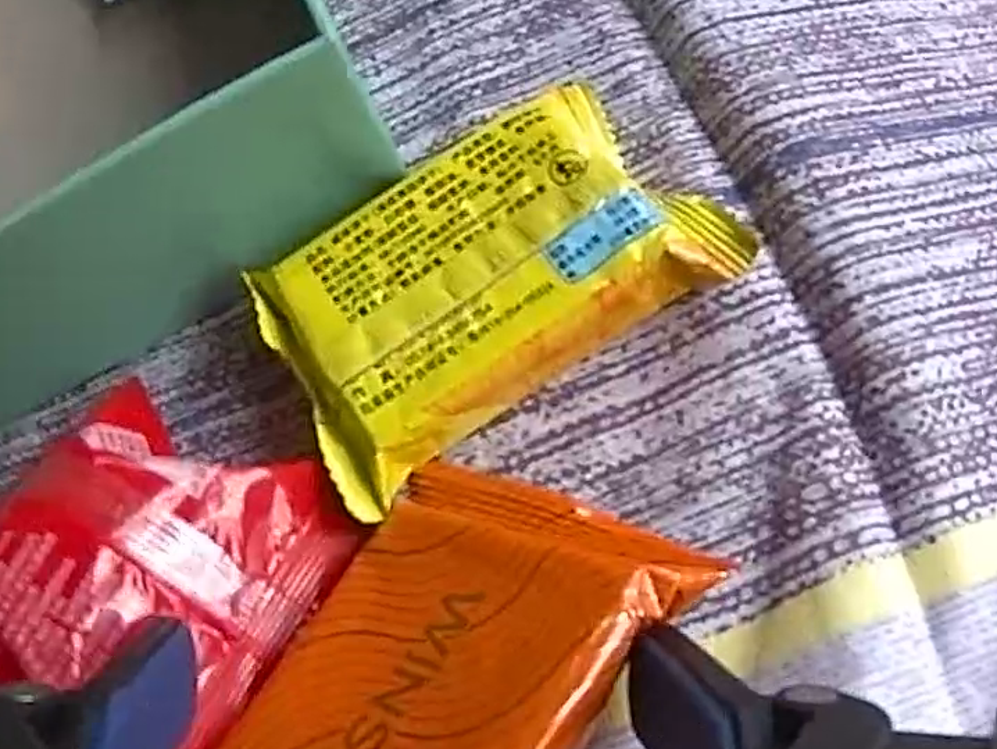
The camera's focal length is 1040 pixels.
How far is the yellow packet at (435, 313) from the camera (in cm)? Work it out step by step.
True span: about 7.6 cm
Edge pixels: (310, 399), (634, 179)
Apparent span = sqrt((634 - 310)^2 + (399 - 179)^2) = 392 px
Distance from the camera = focal length * true span / apparent span = 1040 * 7.6 / 392 = 20.2 cm
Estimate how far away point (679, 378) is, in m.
0.197
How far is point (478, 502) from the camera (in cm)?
16.7
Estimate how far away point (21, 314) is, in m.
0.212
